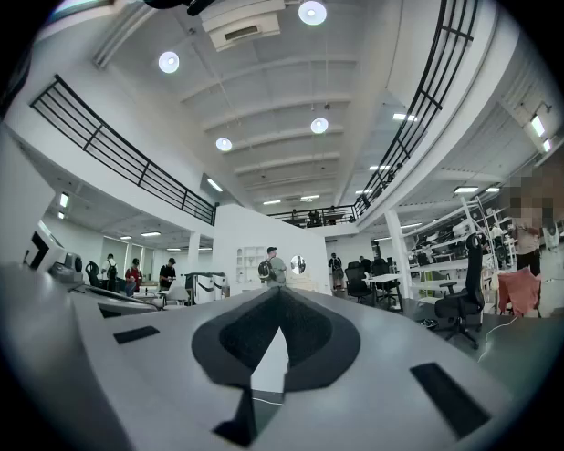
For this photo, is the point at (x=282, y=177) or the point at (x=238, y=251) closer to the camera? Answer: the point at (x=238, y=251)
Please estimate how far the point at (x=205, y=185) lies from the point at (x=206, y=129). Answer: 2.68 m
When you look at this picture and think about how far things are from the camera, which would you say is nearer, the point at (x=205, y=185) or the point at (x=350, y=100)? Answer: the point at (x=350, y=100)
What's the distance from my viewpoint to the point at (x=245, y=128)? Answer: 4.38 m
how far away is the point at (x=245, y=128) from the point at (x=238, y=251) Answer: 4.37 m
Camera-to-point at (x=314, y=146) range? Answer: 5.28 m
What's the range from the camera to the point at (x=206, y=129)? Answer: 4.01 m
